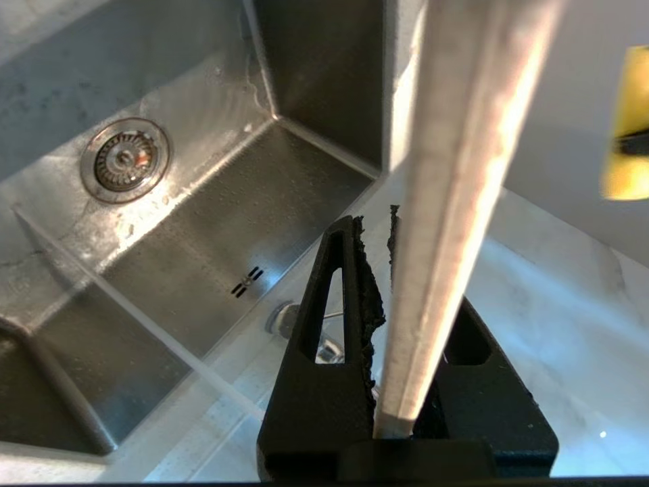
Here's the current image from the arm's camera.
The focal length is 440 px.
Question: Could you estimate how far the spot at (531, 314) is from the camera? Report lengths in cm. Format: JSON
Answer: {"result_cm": 62.9}

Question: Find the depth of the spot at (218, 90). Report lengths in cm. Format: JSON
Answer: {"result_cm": 59.0}

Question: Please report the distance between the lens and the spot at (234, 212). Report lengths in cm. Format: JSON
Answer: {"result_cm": 63.2}

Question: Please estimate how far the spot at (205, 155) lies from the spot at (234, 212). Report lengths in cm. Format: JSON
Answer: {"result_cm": 9.3}

